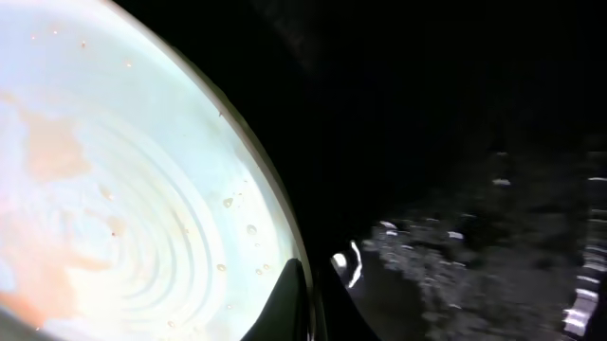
Is the point at (75, 291) more distant from the camera than 9.2 centimetres? Answer: Yep.
How much farther into the scene does the point at (93, 232) lie than the point at (549, 242)? A rough figure will do. Answer: About 4 centimetres.
Which of the point at (176, 153) and the point at (542, 145) is at the front, depth-wise? Answer: The point at (542, 145).
How far back from the lens is the point at (565, 252)? A rough figure will do. Answer: About 8 centimetres.
The point at (199, 129) — depth? A rough figure will do. Answer: About 9 centimetres.
Tell me how far it is between the point at (199, 129) and the point at (565, 252). A rough figure will do. Answer: About 11 centimetres.
